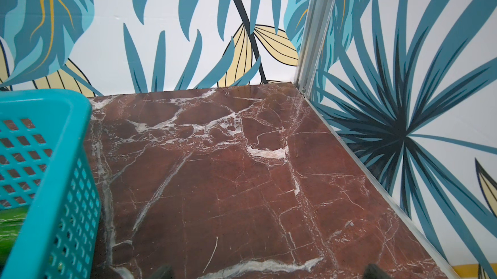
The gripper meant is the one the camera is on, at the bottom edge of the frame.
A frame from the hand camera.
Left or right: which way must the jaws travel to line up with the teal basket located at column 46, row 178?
left

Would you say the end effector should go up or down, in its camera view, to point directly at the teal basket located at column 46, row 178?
up

